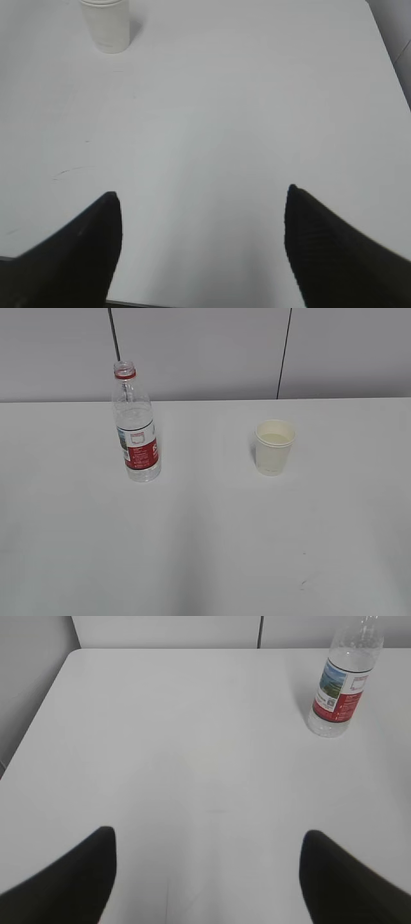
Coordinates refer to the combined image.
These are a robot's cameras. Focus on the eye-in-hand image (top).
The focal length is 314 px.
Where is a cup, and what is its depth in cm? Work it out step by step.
Location: (107, 24)
Endpoints: (88, 27), (129, 27)
Span in the image = 129 - 88 = 41 px
Actual span ≈ 5.6 cm
Distance = focal length * actual span / span in the image = 314 * 5.6 / 41 = 42.9 cm
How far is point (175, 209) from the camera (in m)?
0.334
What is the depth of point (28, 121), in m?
0.384
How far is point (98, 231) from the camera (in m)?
0.096
